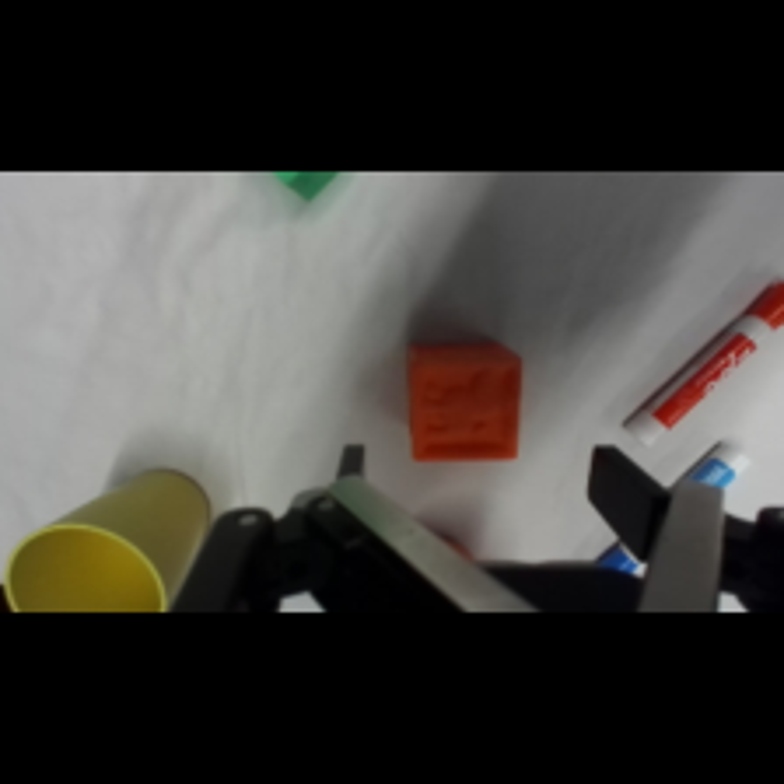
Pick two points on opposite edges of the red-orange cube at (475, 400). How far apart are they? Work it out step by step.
Real size ≈ 5.7 cm
Edge pixels: (411, 400), (519, 400)
Apparent size = 519 - 411 = 108 px
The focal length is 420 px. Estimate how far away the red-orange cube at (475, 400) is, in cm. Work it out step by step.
Depth = focal length * real size / apparent size = 420 * 5.7 / 108 = 22.2 cm
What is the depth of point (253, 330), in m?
0.261
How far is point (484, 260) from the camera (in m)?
0.250
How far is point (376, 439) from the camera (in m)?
0.281
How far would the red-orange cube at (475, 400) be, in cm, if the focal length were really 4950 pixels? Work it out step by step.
Depth = focal length * real size / apparent size = 4950 * 5.7 / 108 = 261.2 cm
